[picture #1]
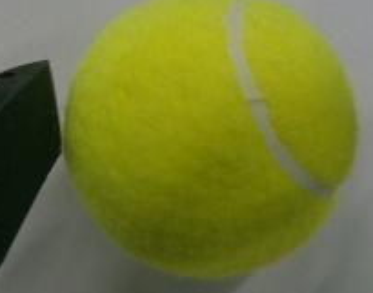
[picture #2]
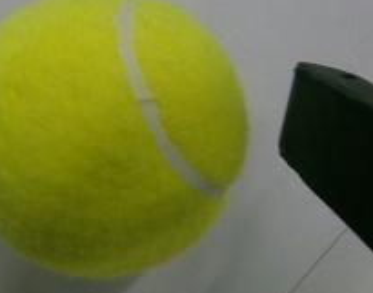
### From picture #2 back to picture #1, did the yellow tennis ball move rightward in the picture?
Yes

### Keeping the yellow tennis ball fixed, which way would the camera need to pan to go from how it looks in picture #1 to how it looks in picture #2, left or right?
Right

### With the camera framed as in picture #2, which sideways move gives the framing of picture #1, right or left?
Left

